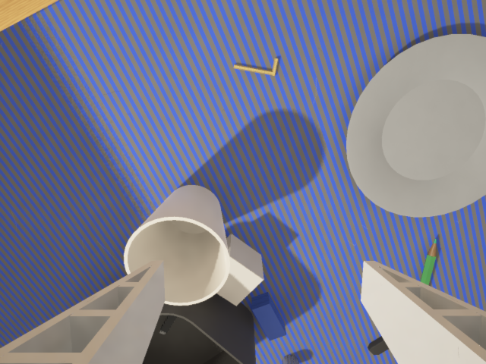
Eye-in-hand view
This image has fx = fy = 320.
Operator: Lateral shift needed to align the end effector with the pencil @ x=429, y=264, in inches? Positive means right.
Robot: +8.7
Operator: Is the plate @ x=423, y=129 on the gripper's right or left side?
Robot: right
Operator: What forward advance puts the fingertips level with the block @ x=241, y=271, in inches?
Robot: 8.1
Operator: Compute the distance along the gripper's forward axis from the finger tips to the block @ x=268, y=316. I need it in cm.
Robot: 24.9
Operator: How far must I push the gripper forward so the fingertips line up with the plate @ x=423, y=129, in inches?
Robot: 8.6
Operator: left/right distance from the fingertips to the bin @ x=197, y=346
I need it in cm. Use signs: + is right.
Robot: -6.8
